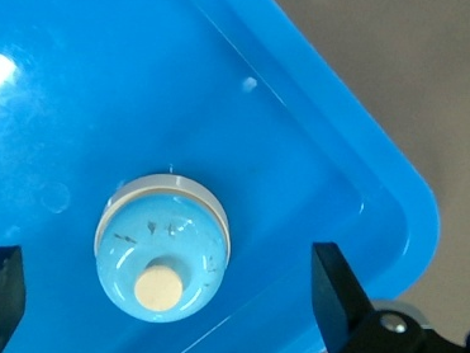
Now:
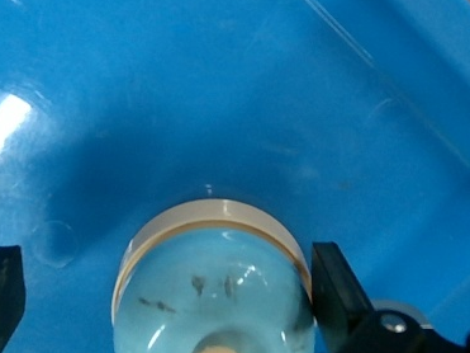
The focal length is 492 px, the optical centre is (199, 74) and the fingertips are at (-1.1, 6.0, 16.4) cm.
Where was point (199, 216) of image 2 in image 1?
[158, 185]
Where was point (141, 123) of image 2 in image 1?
[120, 121]
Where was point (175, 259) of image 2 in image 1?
[139, 211]
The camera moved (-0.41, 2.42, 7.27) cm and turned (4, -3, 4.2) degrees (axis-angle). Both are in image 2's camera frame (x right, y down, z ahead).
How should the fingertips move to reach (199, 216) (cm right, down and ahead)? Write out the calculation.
In image 1: (158, 185)
Lens distortion: small
With the camera's turn undone = (158, 185) rotated by (-4, 3, -4.2) degrees = (193, 223)
Parallax in y = 223 - 216 = 7 px, too small to triangulate
Depth by eye ≈ 15.0 cm
Right of the camera = (x - centre x) * depth / focal length = (199 - 199) * 15.0 / 492 = 0.0 cm
Down from the camera = (y - centre y) * depth / focal length = (216 - 74) * 15.0 / 492 = 4.3 cm
Offset = (right, down, depth) - fingertips = (0.0, 4.3, 15.0) - (-1.1, 6.0, 16.4) = (1.1, -1.7, -1.4) cm
Between the fingers? maybe
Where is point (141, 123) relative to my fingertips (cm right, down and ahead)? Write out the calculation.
In image 1: (120, 121)
Lens distortion: small
With the camera's turn undone = (120, 121) rotated by (-4, 3, -4.2) degrees = (151, 160)
Parallax in y = 160 - 123 = 37 px
Pixels from centre = 160 - 74 = 86 px
Depth = (focal length * move down - pixels from centre * move ahead) / parallax = (492 * 2.42 - 86 * 7.27) / 37 = (1190.64 - 625.22) / 37 = 565.42 / 37 = 15.3 cm
Right of the camera = (x - centre x) * depth / focal length = (141 - 199) * 15.3 / 492 = -1.8 cm
Down from the camera = (y - centre y) * depth / focal length = (123 - 74) * 15.3 / 492 = 1.5 cm
Offset = (right, down, depth) - fingertips = (-1.8, 1.5, 15.3) - (-1.1, 6.0, 16.4) = (-0.7, -4.5, -1.1) cm
Between the fingers? no
